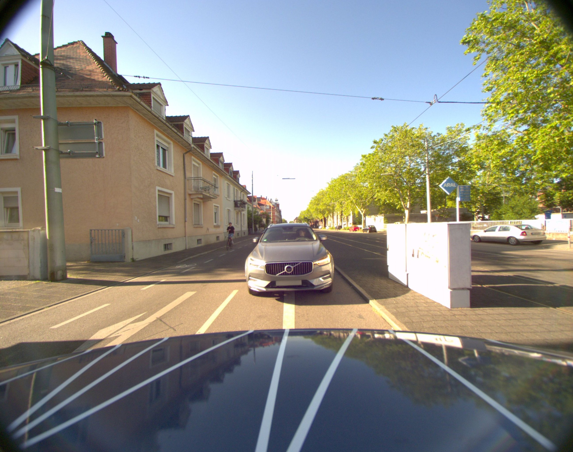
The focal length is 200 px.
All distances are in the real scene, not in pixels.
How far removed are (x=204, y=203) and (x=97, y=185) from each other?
821cm

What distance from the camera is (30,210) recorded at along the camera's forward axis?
9256mm

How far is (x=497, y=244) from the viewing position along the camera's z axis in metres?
15.2

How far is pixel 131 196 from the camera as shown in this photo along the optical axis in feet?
30.5

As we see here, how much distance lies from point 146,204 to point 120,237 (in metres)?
2.04

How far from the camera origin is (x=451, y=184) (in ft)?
77.1

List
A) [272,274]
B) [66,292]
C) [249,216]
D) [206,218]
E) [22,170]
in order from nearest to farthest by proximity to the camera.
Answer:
[272,274], [66,292], [22,170], [206,218], [249,216]

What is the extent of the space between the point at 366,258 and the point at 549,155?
15.0 meters

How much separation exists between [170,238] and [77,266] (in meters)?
4.17

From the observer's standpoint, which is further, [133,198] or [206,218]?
[206,218]

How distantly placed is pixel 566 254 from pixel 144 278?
746 inches

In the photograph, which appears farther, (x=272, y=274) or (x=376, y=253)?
(x=376, y=253)

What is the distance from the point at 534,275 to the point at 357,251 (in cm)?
660

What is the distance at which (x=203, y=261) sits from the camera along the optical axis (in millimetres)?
10538

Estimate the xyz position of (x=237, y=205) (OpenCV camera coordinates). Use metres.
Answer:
(-6.91, -3.06, 27.51)

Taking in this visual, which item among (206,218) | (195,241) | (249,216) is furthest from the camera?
(249,216)

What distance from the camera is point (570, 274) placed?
565 cm

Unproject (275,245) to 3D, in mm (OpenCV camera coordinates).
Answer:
(-395, 540, 6405)

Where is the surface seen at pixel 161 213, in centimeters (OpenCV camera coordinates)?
(-739, -87, 1183)

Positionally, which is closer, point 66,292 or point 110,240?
point 66,292

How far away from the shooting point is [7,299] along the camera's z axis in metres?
4.81

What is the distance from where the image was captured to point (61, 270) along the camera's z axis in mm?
5987

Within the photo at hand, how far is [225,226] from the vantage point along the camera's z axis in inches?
899
